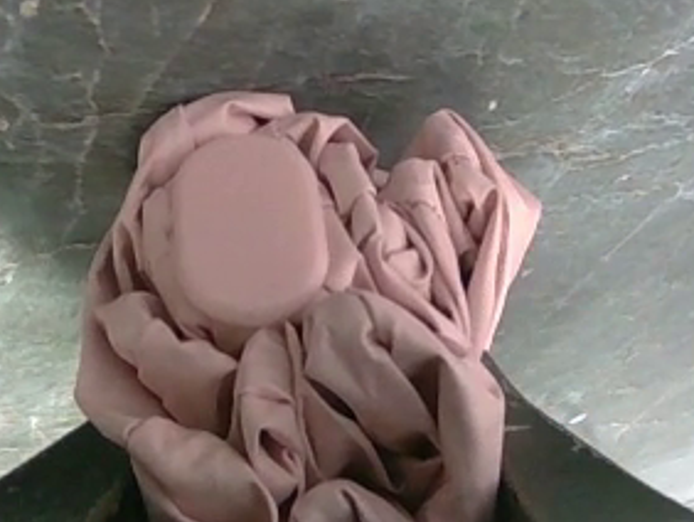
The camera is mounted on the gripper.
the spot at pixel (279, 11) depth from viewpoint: 9.9 cm
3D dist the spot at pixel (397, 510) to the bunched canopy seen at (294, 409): 1.4 cm
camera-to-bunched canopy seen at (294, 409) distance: 9.3 cm
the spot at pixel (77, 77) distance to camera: 9.4 cm
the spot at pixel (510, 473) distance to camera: 8.8 cm
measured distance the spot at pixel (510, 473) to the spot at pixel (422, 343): 1.5 cm
